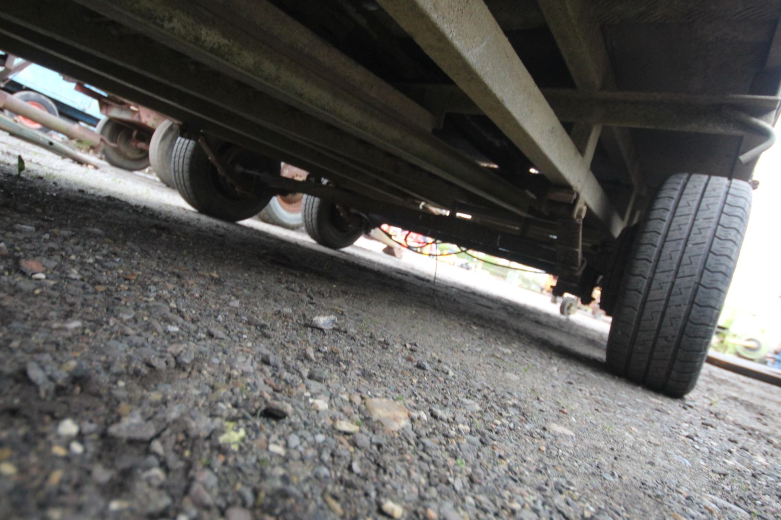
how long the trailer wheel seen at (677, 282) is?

1.9 ft.

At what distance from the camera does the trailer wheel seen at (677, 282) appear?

4.1 ft.

